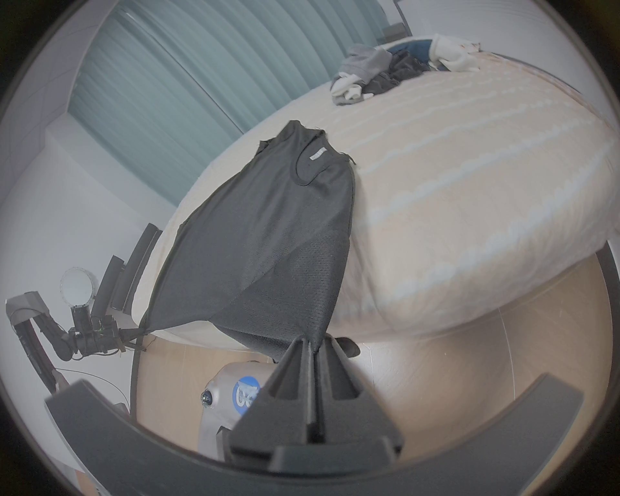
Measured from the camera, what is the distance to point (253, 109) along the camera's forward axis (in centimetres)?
123.6

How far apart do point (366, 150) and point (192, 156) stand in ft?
7.141

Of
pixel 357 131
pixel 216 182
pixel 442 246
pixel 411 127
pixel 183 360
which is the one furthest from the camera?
pixel 183 360

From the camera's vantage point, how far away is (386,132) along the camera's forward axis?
21.4 centimetres

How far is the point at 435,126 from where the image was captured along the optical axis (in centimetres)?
16.7

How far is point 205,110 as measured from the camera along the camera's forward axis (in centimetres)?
116.3

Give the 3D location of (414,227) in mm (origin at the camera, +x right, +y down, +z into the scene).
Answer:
(88, -17, 125)

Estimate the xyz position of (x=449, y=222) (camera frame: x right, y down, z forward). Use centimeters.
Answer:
(11.3, -2.1, 11.0)

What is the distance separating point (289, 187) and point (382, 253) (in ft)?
0.538

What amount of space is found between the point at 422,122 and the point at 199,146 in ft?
6.902

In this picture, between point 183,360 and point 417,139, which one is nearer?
point 417,139

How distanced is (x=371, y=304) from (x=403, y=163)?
0.518 feet

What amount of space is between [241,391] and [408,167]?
510mm

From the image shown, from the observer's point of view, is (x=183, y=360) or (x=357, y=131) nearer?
(x=357, y=131)

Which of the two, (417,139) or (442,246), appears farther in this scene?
(417,139)

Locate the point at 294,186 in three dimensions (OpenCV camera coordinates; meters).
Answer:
(-0.021, -0.087, 0.228)

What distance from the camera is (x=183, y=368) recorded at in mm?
796

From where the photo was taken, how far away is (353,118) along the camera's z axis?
296 millimetres

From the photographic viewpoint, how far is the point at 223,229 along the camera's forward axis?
290 mm

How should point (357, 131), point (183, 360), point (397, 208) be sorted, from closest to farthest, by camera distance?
point (397, 208) → point (357, 131) → point (183, 360)

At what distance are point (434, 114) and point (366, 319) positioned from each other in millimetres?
315

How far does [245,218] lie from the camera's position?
0.263 metres

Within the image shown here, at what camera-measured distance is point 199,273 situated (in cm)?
27.1
